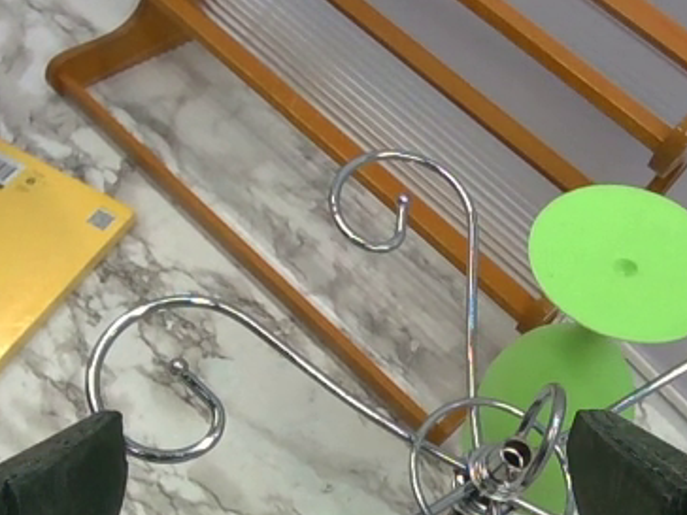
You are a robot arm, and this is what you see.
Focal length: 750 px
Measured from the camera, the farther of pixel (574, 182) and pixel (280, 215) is pixel (280, 215).
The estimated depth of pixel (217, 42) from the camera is 58cm.
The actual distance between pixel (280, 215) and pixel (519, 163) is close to 22cm.
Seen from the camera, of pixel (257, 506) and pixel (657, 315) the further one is pixel (257, 506).
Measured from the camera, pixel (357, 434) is 58cm away.
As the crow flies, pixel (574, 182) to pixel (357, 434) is 26cm.
